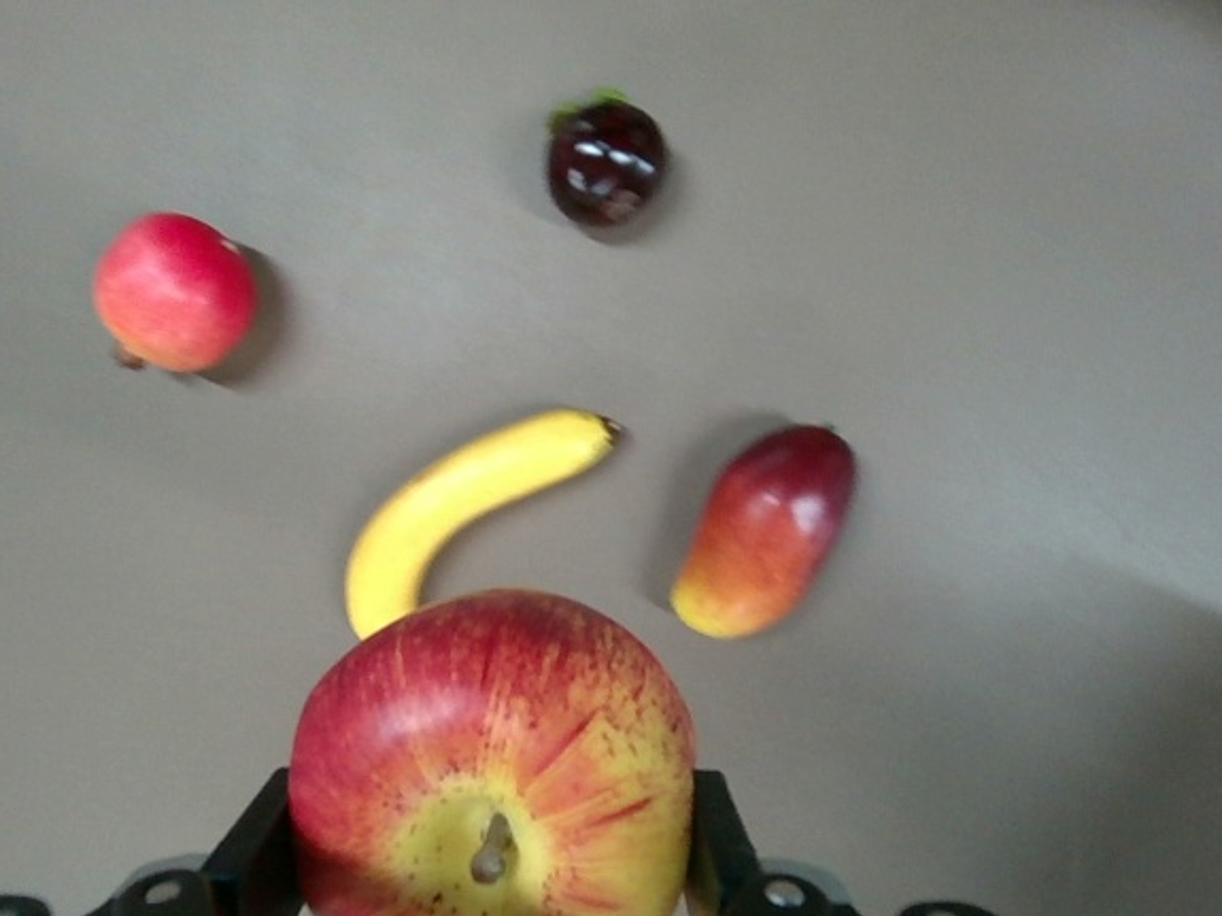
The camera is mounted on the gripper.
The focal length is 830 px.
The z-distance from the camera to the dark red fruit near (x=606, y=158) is 39.1 cm.
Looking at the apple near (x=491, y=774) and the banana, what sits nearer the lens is the apple.
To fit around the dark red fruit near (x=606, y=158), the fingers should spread 5.7 cm.
